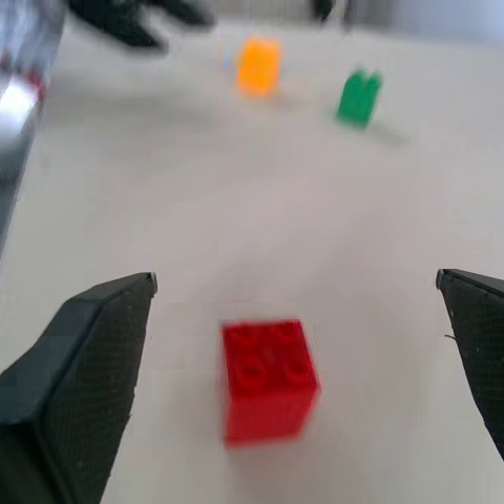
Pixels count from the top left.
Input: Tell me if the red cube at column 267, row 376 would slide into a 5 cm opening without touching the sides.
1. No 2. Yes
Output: 2
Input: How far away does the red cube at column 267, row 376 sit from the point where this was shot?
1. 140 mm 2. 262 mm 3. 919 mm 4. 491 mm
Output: 1
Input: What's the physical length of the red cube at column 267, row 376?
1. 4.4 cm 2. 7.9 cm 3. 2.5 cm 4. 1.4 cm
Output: 1
